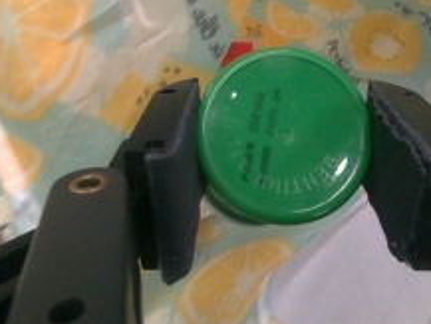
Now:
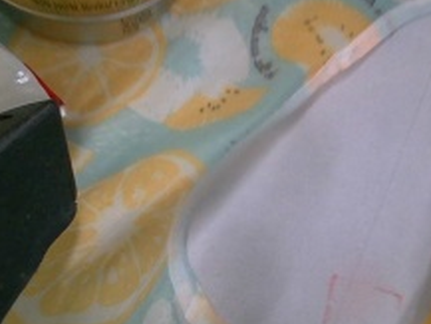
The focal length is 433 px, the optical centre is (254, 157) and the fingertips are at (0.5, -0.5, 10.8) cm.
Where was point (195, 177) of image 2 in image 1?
[289, 256]
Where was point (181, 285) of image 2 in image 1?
[262, 312]
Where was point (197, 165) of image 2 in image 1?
[292, 250]
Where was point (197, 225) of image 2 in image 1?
[280, 279]
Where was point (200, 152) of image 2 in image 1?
[293, 240]
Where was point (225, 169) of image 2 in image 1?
[306, 251]
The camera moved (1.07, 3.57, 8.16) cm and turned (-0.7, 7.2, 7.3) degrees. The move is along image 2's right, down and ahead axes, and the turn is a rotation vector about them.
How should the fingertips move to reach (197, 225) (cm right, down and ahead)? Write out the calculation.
Same point in image 1: (280, 279)
Lens distortion: small
With the camera's turn undone = (280, 279) rotated by (0.7, -7.2, -7.3) degrees = (241, 272)
Parallax in y = 272 - 225 = 47 px
Pixels from centre = 272 - 157 = 115 px
Depth = (focal length * move down - pixels from centre * move ahead) / parallax = (433 * 3.57 - 115 * 8.16) / 47 = (1545.81 - 938.4) / 47 = 607.41 / 47 = 12.9 cm
Right of the camera = (x - centre x) * depth / focal length = (197 - 254) * 12.9 / 433 = -1.7 cm
Down from the camera = (y - centre y) * depth / focal length = (225 - 157) * 12.9 / 433 = 2.0 cm
Offset = (right, down, depth) - fingertips = (-1.7, 2.0, 12.9) - (0.5, -0.5, 10.8) = (-2.2, 2.5, 2.1) cm
Between the fingers? no
